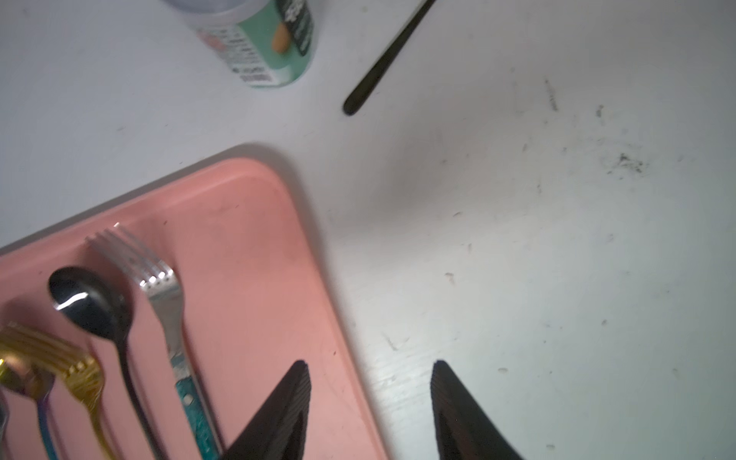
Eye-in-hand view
From where the camera stands, is the teal-handled fork at pixel (167, 302) or the spot at (283, 43) closer?
The spot at (283, 43).

the spot at (289, 381) further from lens than the spot at (138, 327)
Write 1 for yes and 0 for no.
0

What's the z-distance of the spot at (388, 342) from the camera?
17.9 centimeters.

Quick one: depth of the spot at (464, 149)?
17.7 centimeters.

distance from the spot at (289, 381) to the teal-handled fork at pixel (167, 302)?
15.2 centimeters.

In this picture, how far from the camera is the spot at (299, 81)?
18.0 centimeters.

Could you tell me how far apart the spot at (606, 432) and the spot at (299, 81) really are?
30.8 centimeters.

Range to the spot at (606, 432)?
17.5 centimeters.

